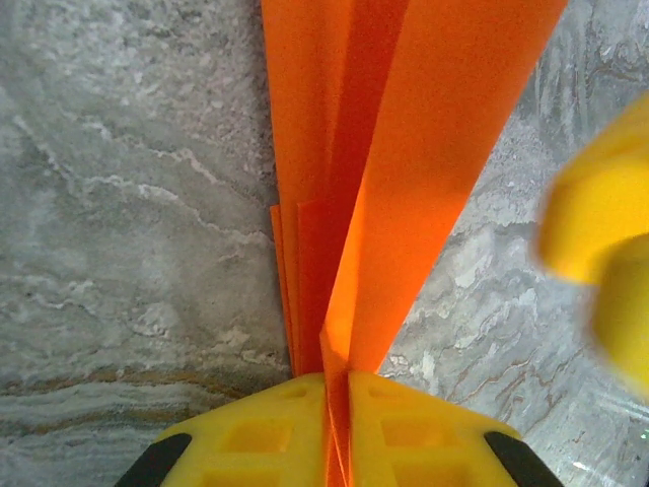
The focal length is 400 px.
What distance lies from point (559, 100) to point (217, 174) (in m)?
0.141

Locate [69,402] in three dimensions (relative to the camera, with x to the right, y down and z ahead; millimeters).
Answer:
(-41, 25, 63)

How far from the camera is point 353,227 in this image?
0.086m

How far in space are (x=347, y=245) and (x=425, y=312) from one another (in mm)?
43

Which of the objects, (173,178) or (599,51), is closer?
(173,178)

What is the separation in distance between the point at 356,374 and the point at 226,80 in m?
0.064

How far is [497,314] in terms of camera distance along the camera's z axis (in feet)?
0.460

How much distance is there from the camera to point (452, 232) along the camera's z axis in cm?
11.9

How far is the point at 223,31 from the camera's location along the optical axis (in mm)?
71

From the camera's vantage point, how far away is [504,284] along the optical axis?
0.463 ft

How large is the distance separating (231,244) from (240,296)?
0.43 inches

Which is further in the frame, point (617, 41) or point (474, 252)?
point (617, 41)

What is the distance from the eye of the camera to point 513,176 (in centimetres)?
13.7

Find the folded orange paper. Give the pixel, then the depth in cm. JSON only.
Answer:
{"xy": [406, 153], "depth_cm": 8.7}

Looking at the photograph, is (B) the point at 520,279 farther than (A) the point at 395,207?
Yes

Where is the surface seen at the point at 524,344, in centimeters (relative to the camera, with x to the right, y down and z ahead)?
(7.7, 4.0, 15.6)

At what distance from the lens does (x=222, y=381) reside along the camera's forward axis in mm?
79

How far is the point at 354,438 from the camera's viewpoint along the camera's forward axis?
62 mm
